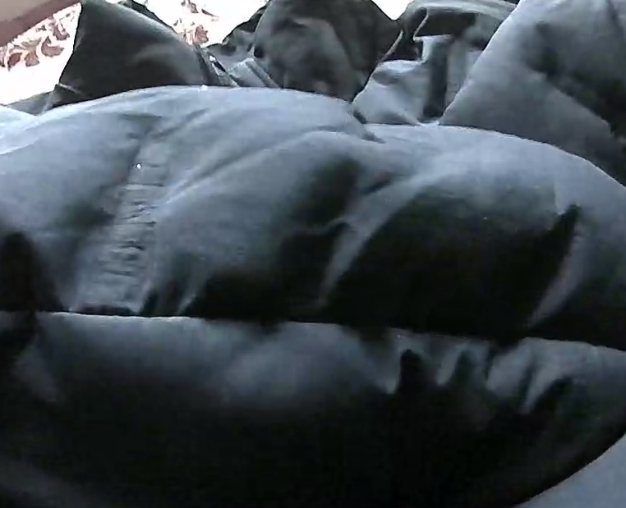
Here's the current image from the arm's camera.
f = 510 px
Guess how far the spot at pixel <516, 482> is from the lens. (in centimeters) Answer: I'd estimate 9.9 cm.
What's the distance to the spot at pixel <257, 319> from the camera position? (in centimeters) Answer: 9.1 cm, roughly.
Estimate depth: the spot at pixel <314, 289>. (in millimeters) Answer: That's 93 mm.
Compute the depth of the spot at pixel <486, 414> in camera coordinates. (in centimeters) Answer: Somewhere near 9.4 cm.
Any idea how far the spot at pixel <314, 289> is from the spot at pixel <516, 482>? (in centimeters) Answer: They're about 6.3 cm apart.
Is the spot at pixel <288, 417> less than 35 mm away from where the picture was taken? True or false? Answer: false
